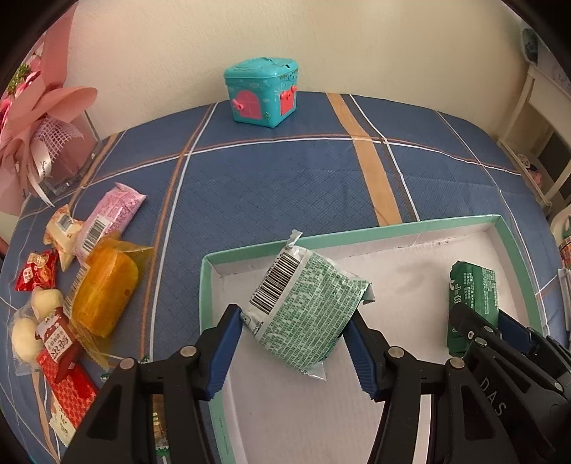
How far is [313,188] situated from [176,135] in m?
0.226

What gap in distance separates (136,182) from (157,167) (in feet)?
0.106

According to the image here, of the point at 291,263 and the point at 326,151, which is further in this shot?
the point at 326,151

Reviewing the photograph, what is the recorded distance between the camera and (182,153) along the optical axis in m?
0.229

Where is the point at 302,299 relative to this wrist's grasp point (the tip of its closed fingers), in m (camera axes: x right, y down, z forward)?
(0.007, -0.010, -0.022)

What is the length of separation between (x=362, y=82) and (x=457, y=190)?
255mm

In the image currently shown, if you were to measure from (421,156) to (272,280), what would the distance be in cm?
24.8

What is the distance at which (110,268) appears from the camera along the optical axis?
0.124m

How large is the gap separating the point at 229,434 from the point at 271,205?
0.181m

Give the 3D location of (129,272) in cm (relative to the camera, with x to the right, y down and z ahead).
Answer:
(-12.7, 1.7, 14.0)

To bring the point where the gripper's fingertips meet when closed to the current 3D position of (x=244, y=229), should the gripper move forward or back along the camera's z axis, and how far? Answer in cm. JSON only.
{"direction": "forward", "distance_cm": 4.7}

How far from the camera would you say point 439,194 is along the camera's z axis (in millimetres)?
196

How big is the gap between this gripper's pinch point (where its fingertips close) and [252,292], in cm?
3.3

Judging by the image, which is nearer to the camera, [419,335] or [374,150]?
[419,335]

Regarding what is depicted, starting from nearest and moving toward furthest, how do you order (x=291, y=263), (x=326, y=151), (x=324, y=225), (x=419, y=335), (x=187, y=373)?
1. (x=187, y=373)
2. (x=291, y=263)
3. (x=419, y=335)
4. (x=324, y=225)
5. (x=326, y=151)

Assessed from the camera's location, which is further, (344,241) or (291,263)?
(344,241)

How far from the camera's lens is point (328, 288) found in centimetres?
10.8

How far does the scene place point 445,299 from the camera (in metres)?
0.144

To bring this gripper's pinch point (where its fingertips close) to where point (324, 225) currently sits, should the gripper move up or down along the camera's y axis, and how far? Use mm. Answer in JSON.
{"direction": "up", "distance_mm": 56}

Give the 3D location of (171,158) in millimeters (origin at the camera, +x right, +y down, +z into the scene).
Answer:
(-146, -114, 225)

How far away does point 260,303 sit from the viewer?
0.111 metres

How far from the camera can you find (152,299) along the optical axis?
5.96 inches

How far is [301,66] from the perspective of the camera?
0.877ft

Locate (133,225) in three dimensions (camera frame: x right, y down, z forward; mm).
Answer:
(-161, -26, 184)

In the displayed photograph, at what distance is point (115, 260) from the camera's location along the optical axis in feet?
0.423

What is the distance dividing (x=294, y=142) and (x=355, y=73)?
21.7 centimetres

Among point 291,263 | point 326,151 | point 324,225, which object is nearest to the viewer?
point 291,263
